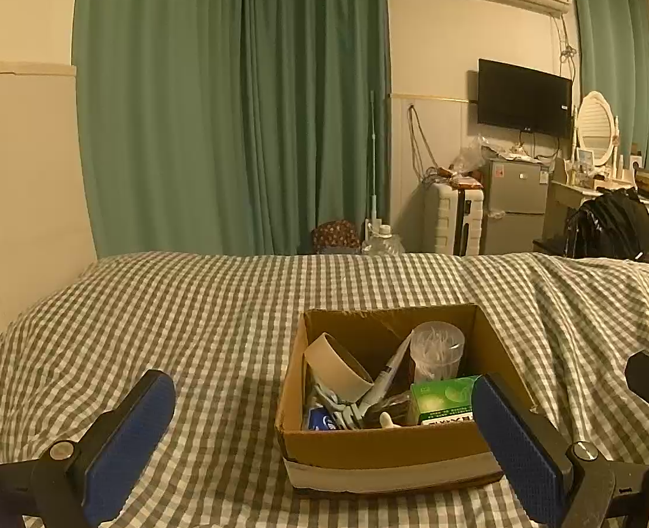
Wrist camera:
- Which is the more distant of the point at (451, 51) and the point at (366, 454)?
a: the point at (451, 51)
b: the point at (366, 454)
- a
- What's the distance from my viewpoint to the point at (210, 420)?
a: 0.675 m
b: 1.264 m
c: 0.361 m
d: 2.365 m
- c
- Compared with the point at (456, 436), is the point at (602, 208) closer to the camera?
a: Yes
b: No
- b
